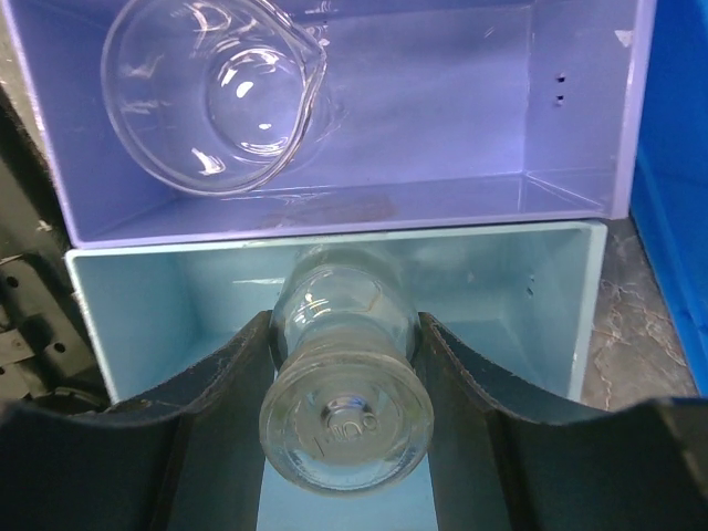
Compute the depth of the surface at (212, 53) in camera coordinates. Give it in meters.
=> around 0.177 m
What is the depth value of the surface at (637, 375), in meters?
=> around 0.231 m
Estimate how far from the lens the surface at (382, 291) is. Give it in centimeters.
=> around 12.5 cm
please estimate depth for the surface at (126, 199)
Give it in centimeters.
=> around 15.4 cm
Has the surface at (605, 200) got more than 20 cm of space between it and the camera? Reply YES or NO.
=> NO
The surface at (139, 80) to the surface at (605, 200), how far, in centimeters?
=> around 16.8 cm
